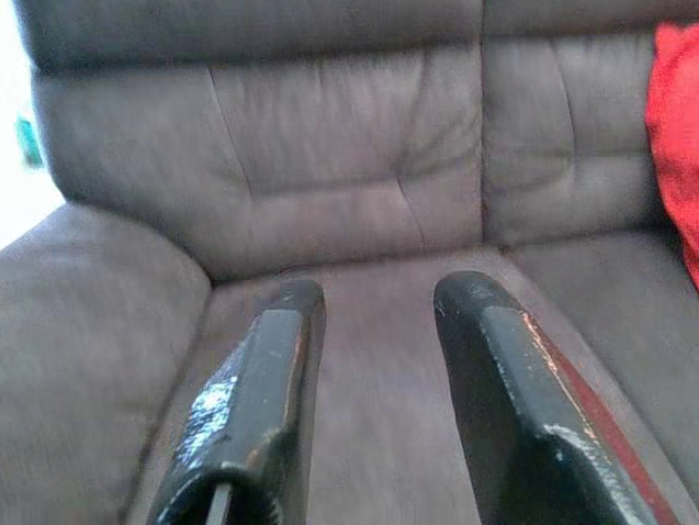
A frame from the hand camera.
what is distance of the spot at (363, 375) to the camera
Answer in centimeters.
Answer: 45.7 cm
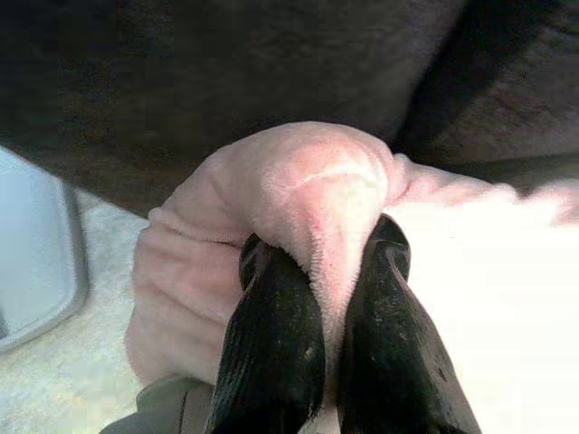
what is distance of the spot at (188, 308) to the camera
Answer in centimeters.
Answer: 11.7 cm
